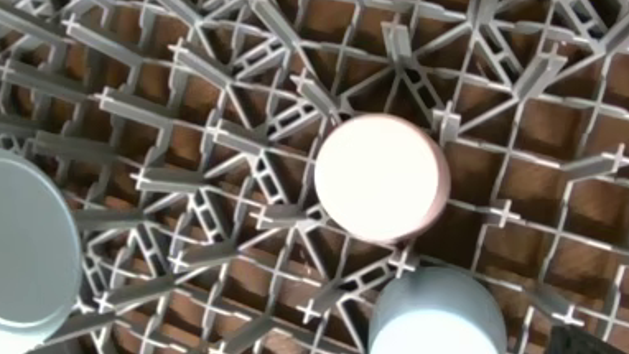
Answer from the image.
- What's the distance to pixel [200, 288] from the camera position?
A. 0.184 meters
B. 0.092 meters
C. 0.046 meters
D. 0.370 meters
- D.
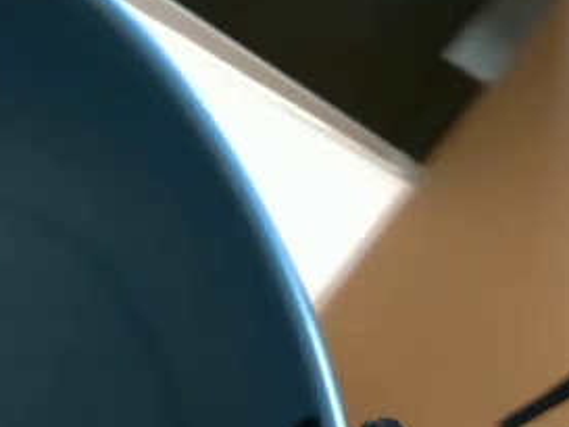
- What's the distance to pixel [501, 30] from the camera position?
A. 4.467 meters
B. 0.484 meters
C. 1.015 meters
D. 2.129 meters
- C.
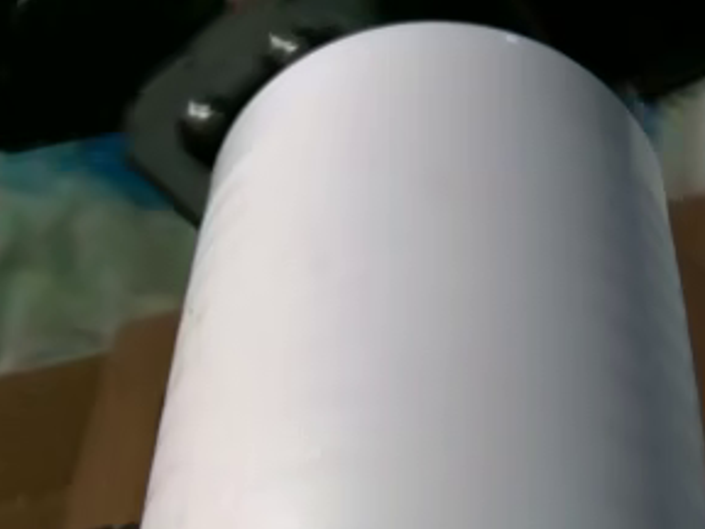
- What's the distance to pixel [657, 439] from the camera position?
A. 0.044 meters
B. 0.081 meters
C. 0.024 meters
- B.
